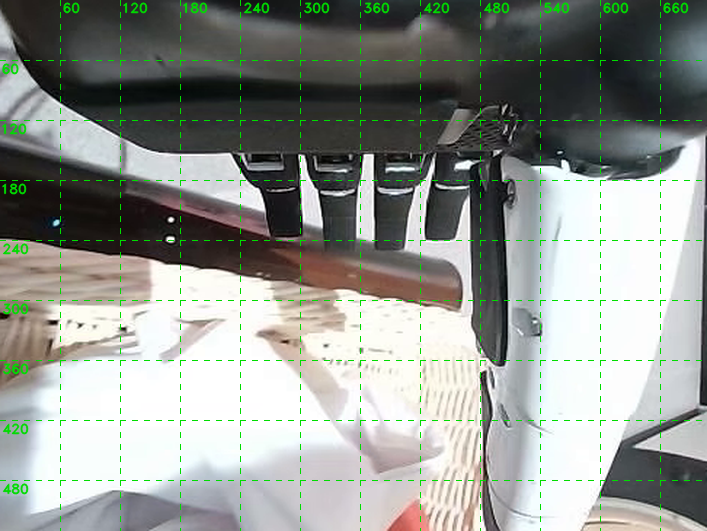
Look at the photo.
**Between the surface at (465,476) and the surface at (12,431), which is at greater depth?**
The surface at (465,476)

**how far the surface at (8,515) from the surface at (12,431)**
24 mm

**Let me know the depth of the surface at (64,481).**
147 mm

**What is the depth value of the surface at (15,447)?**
146 mm

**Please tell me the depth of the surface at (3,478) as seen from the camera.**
143 mm

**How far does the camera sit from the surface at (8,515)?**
140 mm

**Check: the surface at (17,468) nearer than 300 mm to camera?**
Yes

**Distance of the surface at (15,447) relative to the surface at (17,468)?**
6 mm

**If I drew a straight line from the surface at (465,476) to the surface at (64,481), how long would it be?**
220 mm

